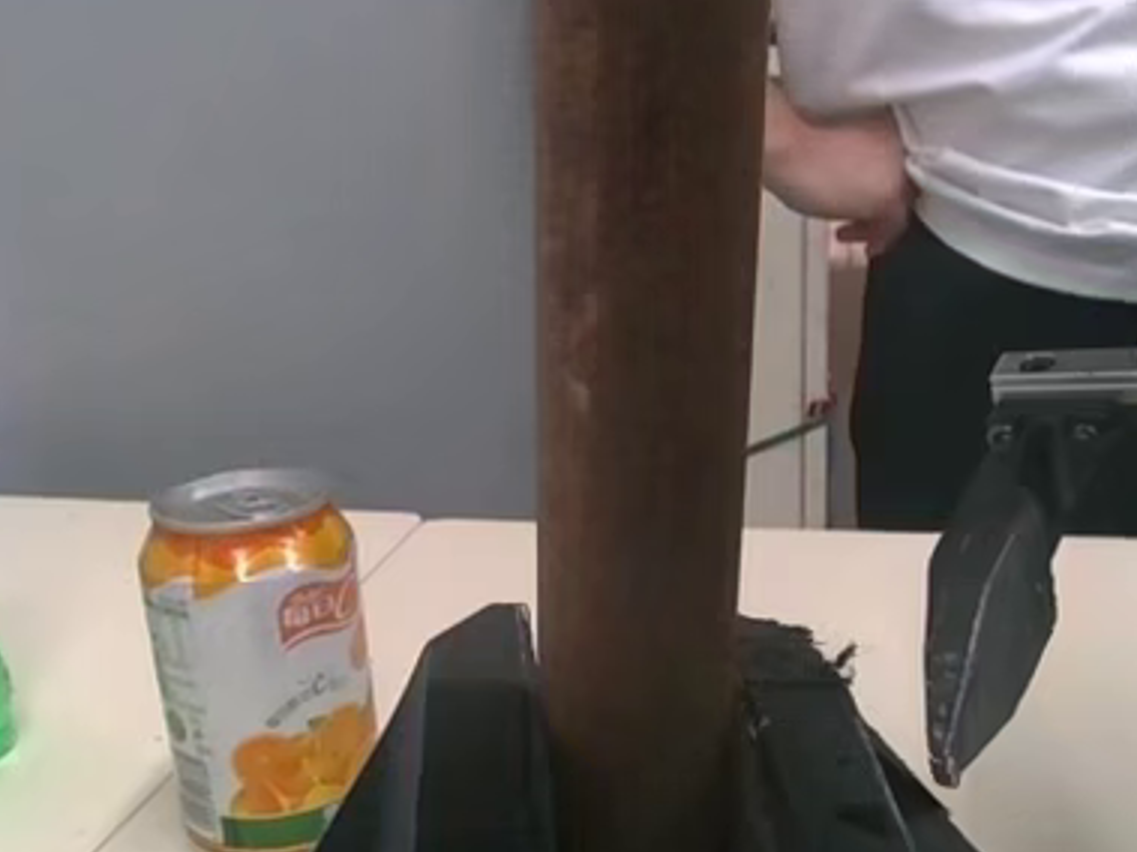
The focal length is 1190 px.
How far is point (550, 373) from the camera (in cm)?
6.9
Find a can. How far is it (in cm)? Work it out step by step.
Position in the image: (250, 580)
Edge pixels: (158, 679), (366, 655)
Span in the image = √((366 - 158)² + (679 - 655)²) = 209 px
Actual span ≈ 6.0 cm
Depth = focal length · actual span / span in the image = 1190 · 6.0 / 209 = 34.2 cm
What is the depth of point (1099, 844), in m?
0.344
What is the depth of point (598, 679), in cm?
7.2
